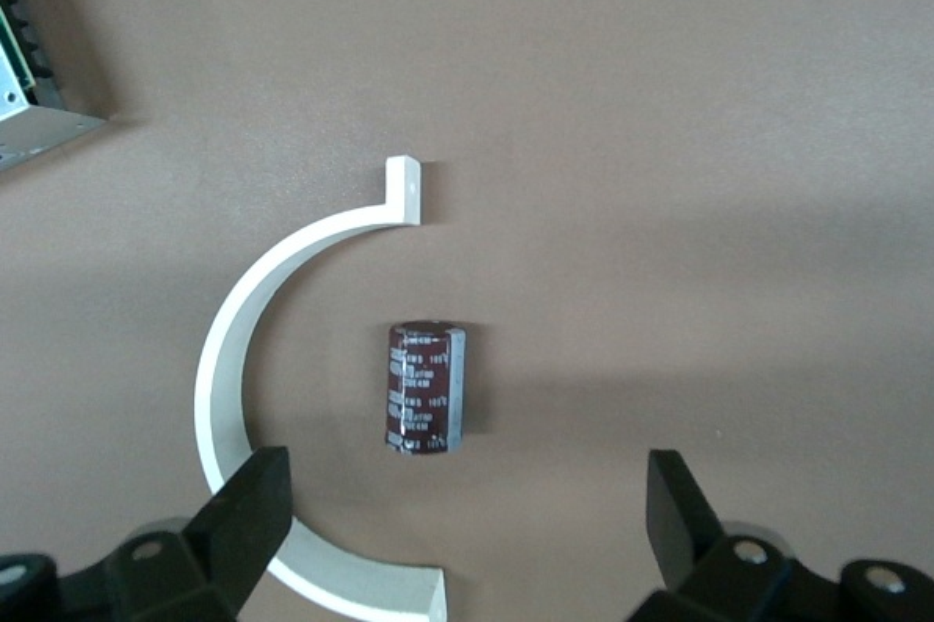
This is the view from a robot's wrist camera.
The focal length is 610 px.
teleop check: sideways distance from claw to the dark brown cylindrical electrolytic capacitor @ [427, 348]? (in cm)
left: 1.9
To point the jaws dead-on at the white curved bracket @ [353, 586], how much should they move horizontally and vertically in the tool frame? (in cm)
left: 5.2; down: 8.1
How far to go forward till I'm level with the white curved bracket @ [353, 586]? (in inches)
2.9
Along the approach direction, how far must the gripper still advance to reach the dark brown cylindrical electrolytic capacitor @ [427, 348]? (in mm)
61
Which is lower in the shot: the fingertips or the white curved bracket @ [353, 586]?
the white curved bracket @ [353, 586]
